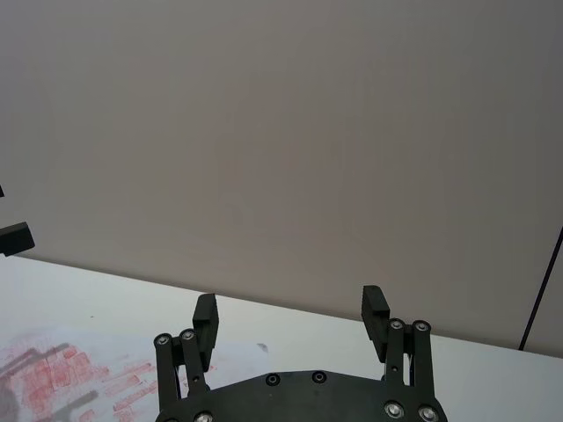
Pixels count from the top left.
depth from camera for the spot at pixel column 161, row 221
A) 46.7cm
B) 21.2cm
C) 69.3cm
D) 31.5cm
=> A)
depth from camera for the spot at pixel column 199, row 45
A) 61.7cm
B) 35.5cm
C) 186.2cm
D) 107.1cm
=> B)
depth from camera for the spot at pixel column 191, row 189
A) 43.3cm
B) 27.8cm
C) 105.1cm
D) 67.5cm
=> A)
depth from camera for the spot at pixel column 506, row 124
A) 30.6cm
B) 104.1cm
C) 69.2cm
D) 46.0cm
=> A)
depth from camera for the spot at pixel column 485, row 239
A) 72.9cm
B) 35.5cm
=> B)
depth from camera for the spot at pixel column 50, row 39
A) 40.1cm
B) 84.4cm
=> A)
